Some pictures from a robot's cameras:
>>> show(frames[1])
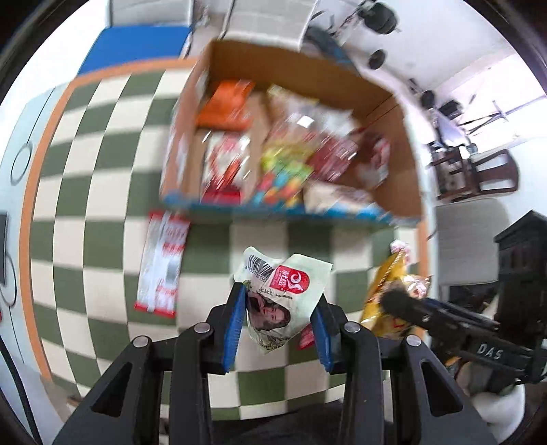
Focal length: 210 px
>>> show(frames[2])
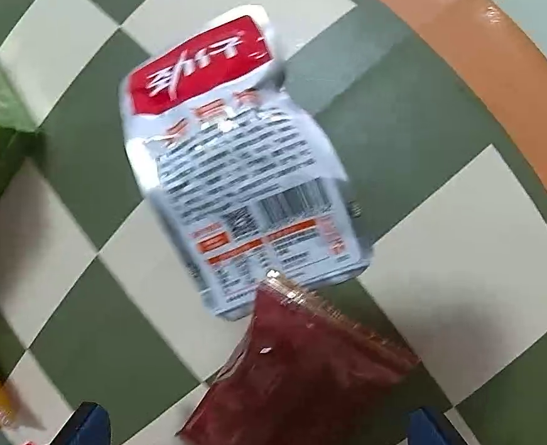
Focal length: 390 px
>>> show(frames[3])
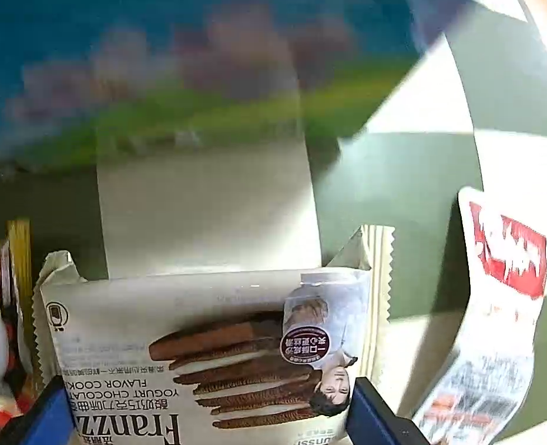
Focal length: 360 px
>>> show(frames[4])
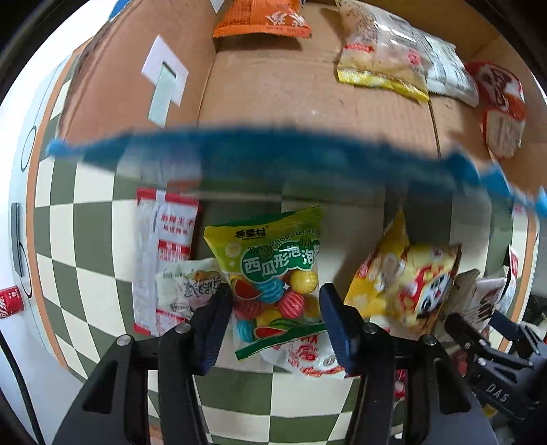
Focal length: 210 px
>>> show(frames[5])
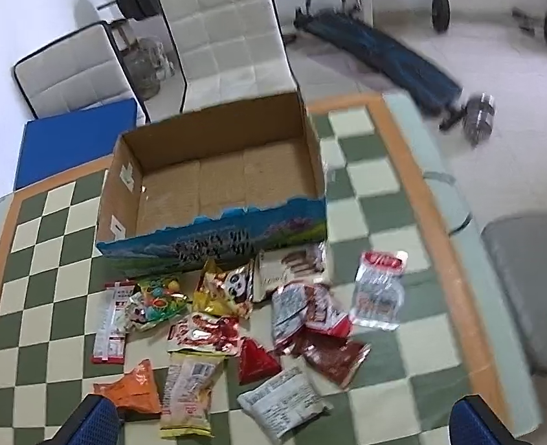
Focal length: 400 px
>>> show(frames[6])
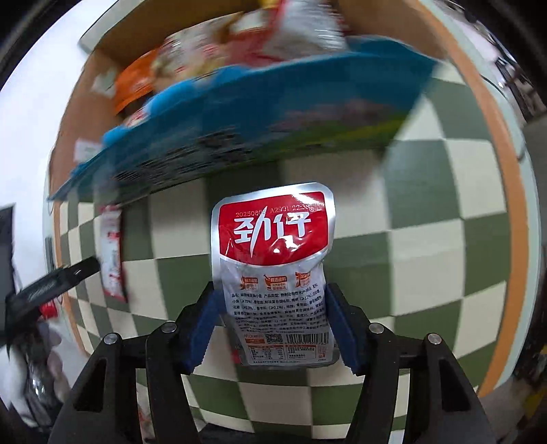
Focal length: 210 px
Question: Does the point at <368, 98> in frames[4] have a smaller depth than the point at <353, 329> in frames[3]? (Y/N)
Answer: N

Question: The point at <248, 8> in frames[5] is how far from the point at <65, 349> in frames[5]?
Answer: 119.4 cm

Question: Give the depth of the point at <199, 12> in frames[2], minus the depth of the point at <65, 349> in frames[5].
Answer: -42.2 cm

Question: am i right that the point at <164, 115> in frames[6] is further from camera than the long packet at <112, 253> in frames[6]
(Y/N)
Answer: N

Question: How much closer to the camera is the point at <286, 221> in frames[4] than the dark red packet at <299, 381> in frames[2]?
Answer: 3.1 cm

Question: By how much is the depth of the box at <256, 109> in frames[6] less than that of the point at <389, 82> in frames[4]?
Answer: 3.0 cm

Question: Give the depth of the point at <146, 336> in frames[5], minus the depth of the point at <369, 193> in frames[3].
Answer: 43.9 cm

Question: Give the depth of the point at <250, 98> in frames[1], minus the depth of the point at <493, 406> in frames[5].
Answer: -12.1 cm

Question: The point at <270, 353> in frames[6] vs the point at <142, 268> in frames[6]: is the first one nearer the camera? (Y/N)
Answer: Y

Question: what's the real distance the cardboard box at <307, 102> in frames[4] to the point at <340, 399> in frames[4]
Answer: 25.5 cm

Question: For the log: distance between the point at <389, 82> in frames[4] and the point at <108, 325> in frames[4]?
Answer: 34.8 cm

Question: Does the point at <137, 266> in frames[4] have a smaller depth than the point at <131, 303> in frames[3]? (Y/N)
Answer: N

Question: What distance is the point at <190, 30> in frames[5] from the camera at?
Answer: 129.5 cm

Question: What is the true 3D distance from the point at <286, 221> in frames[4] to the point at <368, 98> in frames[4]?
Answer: 11.7 cm

